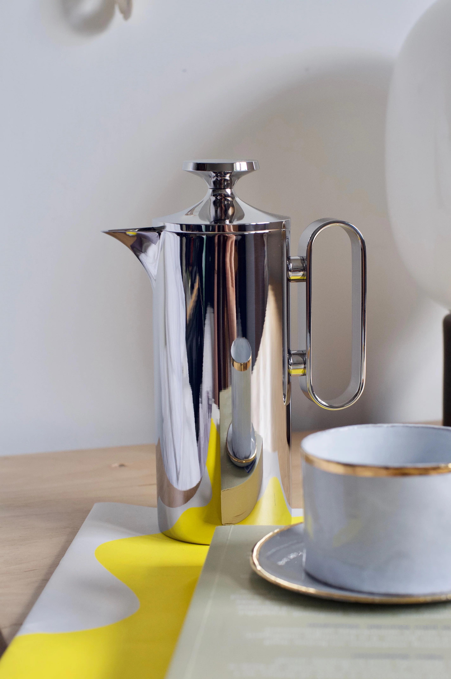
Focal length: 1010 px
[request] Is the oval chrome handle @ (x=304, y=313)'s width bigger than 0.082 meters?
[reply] no
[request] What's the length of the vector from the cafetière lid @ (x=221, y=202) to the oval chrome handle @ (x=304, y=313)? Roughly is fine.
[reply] roughly 0.09 meters
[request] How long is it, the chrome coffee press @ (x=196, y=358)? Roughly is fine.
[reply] roughly 0.23 meters
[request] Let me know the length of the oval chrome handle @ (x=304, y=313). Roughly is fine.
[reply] roughly 0.12 meters
